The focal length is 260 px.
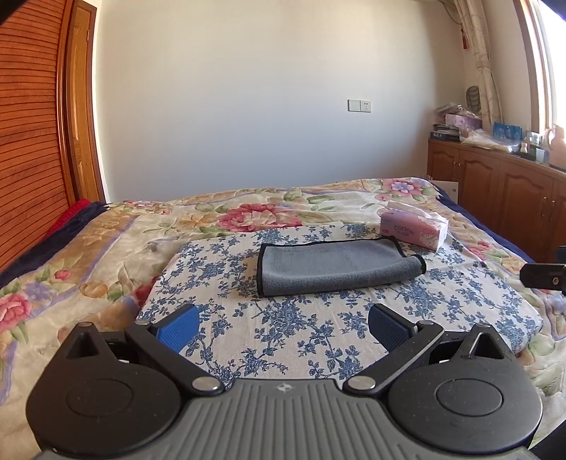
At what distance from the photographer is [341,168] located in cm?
178.9

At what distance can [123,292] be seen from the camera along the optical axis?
1.532 feet

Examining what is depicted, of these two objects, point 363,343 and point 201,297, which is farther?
point 201,297

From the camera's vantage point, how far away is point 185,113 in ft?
5.018

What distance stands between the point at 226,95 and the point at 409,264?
1.614 m

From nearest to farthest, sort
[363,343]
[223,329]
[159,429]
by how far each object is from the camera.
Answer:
[159,429]
[363,343]
[223,329]

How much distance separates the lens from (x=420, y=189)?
101.3cm

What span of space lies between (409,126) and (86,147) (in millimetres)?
2369

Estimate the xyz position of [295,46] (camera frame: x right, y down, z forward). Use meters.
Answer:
(0.065, -1.327, 1.395)

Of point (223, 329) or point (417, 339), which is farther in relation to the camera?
point (223, 329)

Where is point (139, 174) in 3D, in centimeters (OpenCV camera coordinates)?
(-107.9, -51.7, 167.4)

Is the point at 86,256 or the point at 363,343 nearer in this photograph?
the point at 363,343

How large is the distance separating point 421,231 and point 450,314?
9.76 inches

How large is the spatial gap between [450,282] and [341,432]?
47.5cm

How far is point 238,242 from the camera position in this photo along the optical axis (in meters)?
0.628

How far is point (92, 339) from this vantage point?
7.1cm

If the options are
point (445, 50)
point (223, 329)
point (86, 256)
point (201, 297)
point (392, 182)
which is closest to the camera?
point (223, 329)

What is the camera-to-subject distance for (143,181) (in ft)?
5.570

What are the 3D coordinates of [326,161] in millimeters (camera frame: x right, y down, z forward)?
(285, -582, 1764)

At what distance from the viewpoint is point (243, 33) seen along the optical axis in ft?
4.335

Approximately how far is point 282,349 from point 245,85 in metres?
1.692

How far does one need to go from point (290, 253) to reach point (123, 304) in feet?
1.154

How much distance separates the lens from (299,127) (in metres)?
1.650
